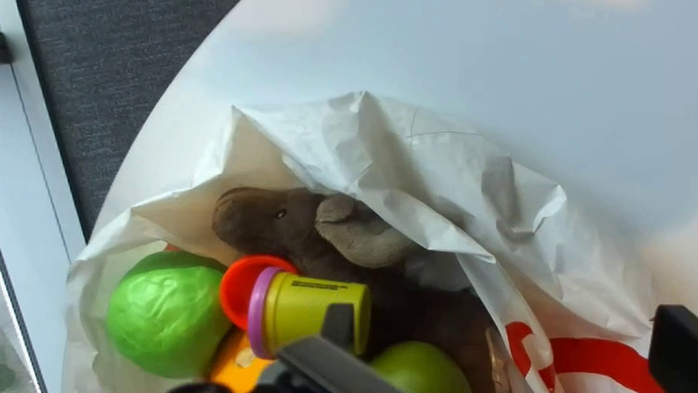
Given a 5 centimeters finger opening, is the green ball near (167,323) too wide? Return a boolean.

True

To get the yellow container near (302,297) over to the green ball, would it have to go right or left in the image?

Left

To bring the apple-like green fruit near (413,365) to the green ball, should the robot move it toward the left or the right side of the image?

Left

